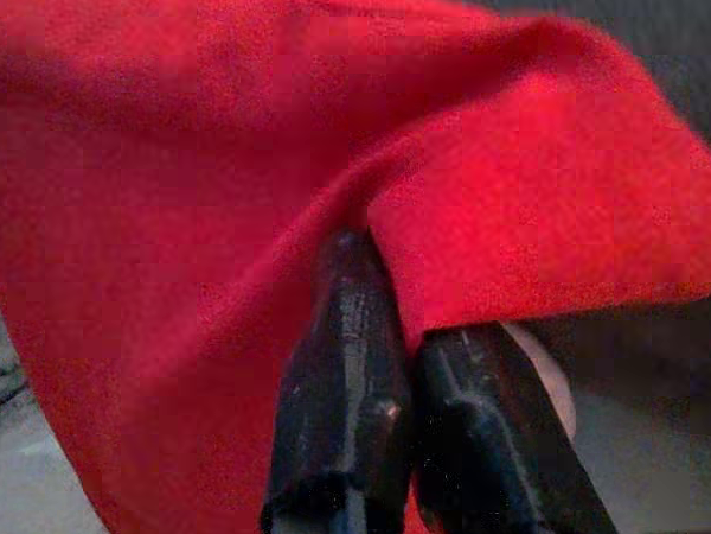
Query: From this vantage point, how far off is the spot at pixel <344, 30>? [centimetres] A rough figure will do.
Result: 9 centimetres from the camera.
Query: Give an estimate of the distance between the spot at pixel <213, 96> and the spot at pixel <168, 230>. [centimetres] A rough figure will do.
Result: They're about 4 centimetres apart.
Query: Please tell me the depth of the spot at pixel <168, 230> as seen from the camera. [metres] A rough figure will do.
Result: Looks like 0.13 metres.
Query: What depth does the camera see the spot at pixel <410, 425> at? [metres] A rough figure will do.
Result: It's 0.06 metres away.
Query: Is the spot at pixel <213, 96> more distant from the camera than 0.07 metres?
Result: yes
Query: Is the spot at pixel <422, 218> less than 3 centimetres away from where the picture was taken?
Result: no
